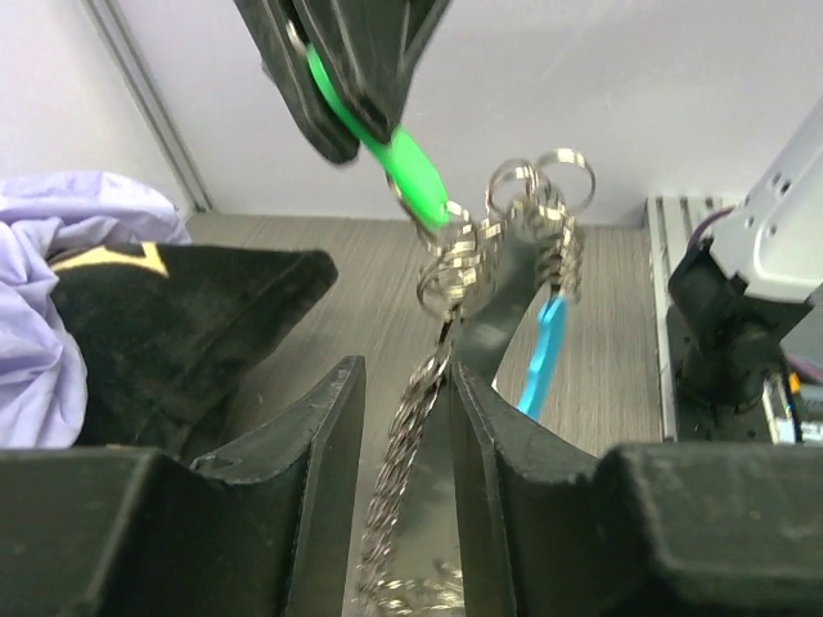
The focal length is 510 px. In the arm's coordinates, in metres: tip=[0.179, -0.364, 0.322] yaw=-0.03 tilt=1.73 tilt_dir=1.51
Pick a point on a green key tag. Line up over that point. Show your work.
Green key tag: at (421, 187)
Going straight down, the gripper lands at: (404, 367)
Gap right in the image ≈ 0.014 m
Gap up in the image ≈ 0.000 m
Image right, in the arm's axes = (cos(yaw), sin(yaw)) = (cos(-0.03), sin(-0.03)) = (1.000, -0.030)
Image up, in the arm's axes = (-sin(yaw), cos(yaw)) = (0.030, 1.000)
Move = gap right × image right + gap up × image up = 0.014 × (1.000, -0.030) + 0.000 × (0.030, 1.000) = (0.014, 0.000) m
New position = tip + move = (0.179, -0.364) + (0.014, 0.000) = (0.193, -0.364) m
Distance to move = √(0.014² + 0.000²) = 0.014 m
Lined up to begin with (within 0.02 m)? 0.014 < 0.02, so yes
